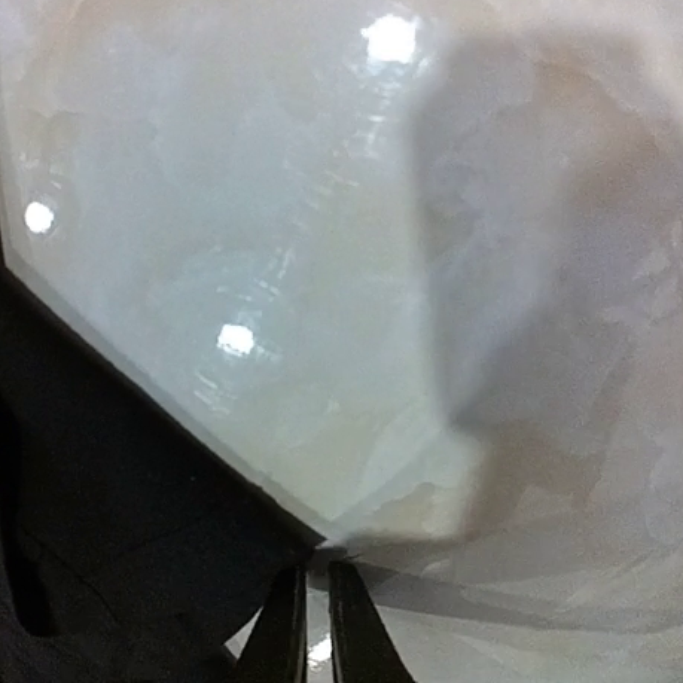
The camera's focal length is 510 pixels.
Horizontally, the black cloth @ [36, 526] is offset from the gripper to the left.
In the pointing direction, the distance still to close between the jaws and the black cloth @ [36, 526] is 19mm.
